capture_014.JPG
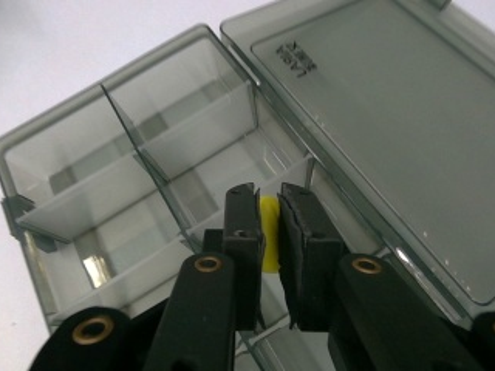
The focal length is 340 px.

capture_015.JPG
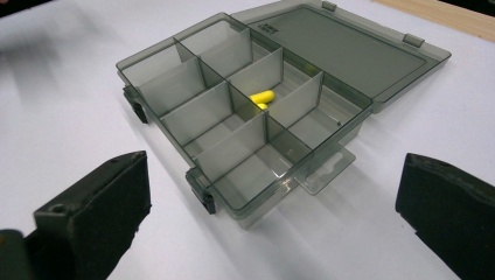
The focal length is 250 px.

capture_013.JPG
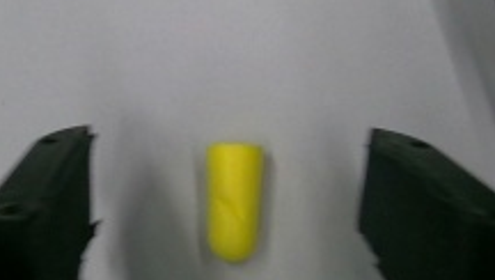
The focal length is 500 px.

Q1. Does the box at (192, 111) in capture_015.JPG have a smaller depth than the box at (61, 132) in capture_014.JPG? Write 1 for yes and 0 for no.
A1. 0

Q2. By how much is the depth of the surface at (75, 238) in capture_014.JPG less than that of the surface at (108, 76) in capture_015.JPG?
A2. 12.1cm

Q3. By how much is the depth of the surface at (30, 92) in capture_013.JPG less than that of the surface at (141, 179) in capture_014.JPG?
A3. 5.4cm

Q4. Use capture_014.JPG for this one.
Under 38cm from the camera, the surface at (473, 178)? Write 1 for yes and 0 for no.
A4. 1

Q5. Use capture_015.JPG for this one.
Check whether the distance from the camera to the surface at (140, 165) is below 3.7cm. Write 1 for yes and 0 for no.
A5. 0

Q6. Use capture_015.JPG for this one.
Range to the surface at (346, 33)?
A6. 29.9cm

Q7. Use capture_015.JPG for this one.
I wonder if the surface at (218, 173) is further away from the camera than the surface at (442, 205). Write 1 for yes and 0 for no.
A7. 1

